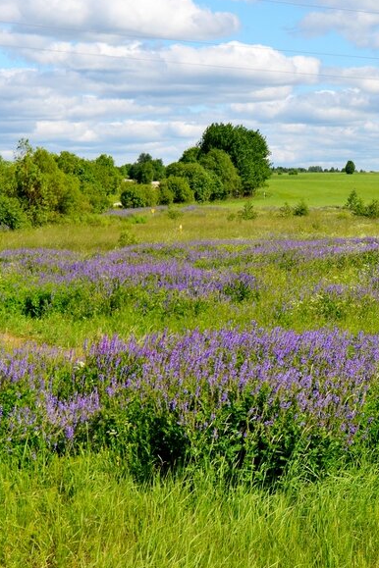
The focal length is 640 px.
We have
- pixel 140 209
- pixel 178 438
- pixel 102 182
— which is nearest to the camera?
pixel 178 438

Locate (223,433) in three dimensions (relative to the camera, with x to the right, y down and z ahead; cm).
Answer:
(22, 95, 416)

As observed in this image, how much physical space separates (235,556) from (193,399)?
1469mm

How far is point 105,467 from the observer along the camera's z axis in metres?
3.93

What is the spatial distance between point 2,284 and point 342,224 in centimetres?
2644

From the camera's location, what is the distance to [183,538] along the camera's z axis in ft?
9.98

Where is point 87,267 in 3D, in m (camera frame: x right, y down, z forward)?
(-2.03, -0.34, 12.91)

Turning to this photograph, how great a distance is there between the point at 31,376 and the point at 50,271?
8.63 m

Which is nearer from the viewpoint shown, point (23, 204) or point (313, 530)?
point (313, 530)

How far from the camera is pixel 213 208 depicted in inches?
2095

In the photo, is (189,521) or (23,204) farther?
(23,204)

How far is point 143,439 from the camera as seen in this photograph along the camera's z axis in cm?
421

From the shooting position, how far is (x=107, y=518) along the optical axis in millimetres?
3262

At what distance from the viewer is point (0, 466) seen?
3.75 metres

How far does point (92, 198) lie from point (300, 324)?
45902 mm

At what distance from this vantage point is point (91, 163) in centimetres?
7556

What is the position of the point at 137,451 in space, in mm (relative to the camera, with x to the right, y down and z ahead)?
(-330, 1078, 4224)

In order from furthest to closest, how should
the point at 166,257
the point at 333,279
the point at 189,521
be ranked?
1. the point at 166,257
2. the point at 333,279
3. the point at 189,521

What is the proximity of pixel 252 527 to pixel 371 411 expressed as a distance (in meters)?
1.68

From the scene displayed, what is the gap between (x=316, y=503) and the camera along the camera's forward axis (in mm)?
3533

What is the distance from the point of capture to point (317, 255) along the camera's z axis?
45.5 ft

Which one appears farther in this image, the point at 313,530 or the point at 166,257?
the point at 166,257

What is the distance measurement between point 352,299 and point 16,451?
664 cm
